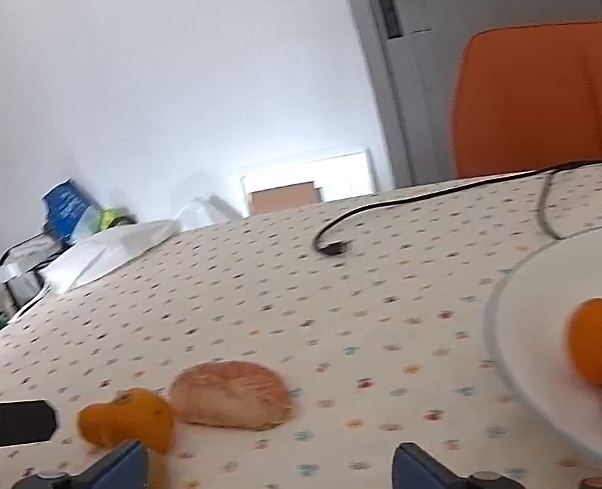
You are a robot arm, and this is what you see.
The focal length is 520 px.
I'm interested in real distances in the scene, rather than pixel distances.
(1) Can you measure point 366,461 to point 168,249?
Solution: approx. 415 millimetres
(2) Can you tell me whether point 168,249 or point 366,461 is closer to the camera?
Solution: point 366,461
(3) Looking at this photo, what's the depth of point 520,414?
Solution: approx. 209 millimetres
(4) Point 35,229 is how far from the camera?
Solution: approx. 2135 millimetres
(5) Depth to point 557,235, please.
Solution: approx. 337 millimetres
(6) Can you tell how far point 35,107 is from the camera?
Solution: approx. 1904 millimetres
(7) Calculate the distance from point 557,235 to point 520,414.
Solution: approx. 174 millimetres
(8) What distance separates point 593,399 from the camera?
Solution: approx. 188 millimetres
